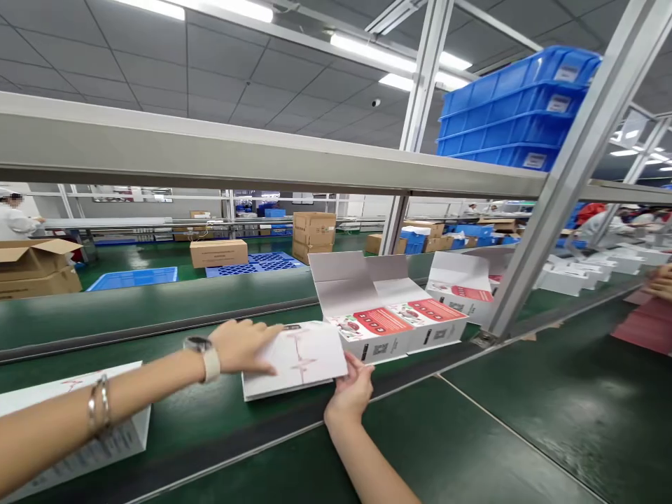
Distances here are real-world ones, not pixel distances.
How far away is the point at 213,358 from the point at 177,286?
748mm

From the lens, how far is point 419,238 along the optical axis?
4155mm

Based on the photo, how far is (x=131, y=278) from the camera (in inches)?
45.03

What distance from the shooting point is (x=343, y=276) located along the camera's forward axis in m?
0.564

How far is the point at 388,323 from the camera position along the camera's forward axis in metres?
0.505

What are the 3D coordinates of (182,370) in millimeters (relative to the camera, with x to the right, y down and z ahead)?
(-162, 168, 204)

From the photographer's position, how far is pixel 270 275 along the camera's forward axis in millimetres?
970

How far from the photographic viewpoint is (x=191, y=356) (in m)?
0.218

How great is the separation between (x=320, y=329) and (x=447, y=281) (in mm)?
585

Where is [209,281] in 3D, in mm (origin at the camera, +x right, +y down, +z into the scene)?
(-548, 171, 859)

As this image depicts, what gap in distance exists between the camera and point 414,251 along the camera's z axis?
4.154 m

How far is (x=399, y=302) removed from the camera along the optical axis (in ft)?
2.059

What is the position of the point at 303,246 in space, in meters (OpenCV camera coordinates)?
(-0.441, -0.092, 2.912)

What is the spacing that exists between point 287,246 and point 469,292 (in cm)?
358.2

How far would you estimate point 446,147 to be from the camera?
555 mm
